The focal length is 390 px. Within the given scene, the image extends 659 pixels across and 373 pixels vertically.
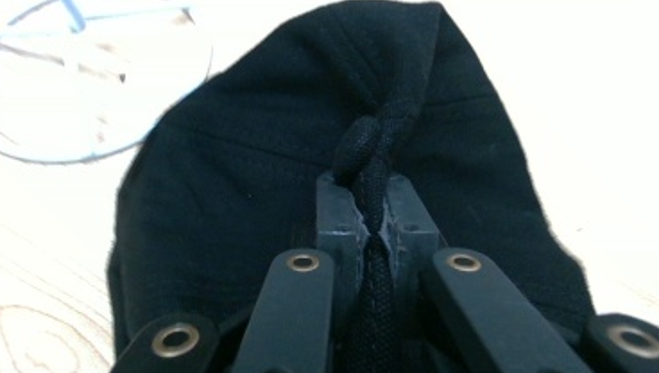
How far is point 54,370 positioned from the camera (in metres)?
0.15

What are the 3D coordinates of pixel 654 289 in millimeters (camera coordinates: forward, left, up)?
(176, -145, -46)

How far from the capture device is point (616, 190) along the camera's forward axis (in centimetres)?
19.8

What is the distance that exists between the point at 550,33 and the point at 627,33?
0.05m

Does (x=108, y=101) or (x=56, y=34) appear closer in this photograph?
(x=108, y=101)

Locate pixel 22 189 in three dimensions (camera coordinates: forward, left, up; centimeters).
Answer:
(18.5, 14.9, -0.1)

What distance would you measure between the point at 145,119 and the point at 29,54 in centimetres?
9.1

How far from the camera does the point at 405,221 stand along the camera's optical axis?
8.3 cm

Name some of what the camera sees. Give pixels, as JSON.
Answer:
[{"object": "black cap", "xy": [305, 149]}, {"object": "top button", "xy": [355, 142]}]

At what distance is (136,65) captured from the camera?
0.730ft

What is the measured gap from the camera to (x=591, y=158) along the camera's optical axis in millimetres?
206

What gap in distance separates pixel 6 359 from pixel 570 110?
294 mm

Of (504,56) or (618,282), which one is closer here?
(618,282)

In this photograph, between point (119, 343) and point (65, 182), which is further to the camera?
point (65, 182)

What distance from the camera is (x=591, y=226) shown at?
188mm

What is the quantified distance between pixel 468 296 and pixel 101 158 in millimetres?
193

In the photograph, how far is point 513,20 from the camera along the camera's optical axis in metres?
0.25

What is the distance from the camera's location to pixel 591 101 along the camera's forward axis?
224 millimetres
